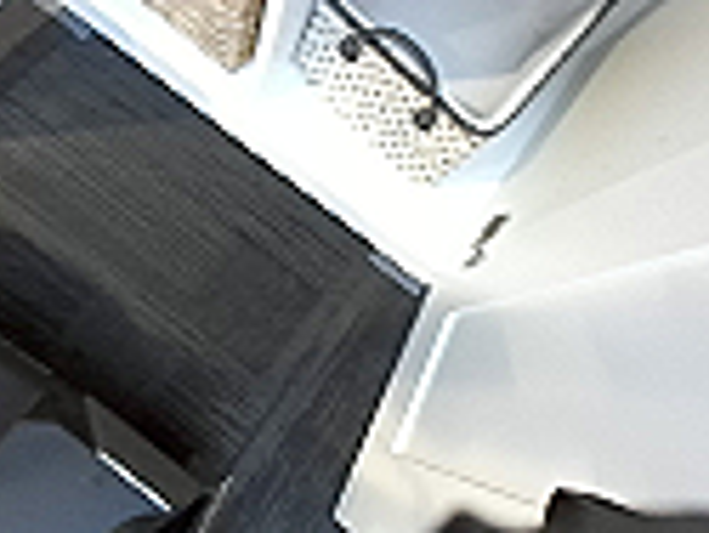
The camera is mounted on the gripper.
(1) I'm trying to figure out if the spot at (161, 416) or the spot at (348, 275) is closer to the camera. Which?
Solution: The spot at (161, 416).
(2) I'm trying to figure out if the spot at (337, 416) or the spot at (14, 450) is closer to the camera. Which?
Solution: The spot at (14, 450).
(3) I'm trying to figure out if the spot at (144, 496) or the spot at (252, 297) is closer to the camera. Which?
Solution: The spot at (144, 496).
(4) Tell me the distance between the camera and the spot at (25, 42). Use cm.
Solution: About 74.8 centimeters.
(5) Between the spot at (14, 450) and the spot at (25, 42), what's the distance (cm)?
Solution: About 66.2 centimeters.
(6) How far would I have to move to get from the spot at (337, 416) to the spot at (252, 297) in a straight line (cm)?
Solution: About 23.4 centimeters.
